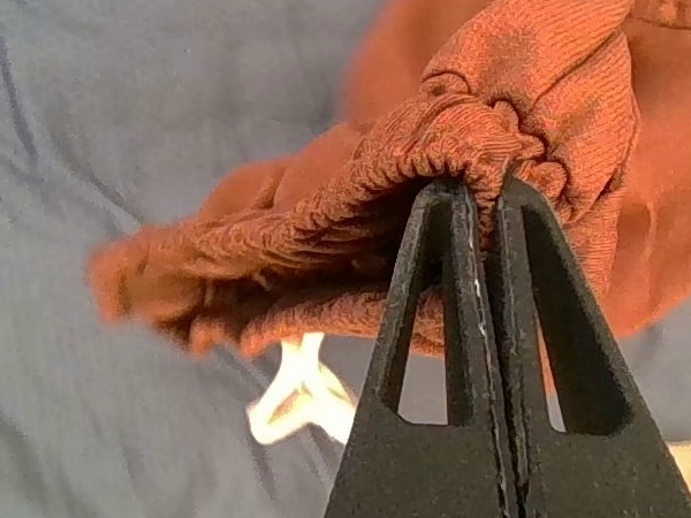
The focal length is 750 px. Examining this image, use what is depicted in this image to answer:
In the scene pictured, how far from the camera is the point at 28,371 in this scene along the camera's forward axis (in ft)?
1.296

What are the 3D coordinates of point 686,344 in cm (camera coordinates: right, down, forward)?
(26.4, 6.7, 56.2)

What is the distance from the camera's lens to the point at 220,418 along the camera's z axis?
16.51 inches

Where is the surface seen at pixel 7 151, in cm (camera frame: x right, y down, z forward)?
(-17.8, -5.8, 41.1)

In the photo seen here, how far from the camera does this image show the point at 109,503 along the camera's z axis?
403 mm

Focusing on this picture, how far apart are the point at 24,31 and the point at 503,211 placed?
410 mm

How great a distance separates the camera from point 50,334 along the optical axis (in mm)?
400

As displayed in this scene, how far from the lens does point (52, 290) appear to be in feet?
1.325

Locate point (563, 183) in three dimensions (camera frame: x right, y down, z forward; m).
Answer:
(0.040, -0.014, 0.134)

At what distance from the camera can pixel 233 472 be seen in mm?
421

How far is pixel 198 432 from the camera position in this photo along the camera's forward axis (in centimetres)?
41.6

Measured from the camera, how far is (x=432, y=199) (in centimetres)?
11.4

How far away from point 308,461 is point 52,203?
0.198m

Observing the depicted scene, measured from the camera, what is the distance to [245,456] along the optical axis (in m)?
0.422
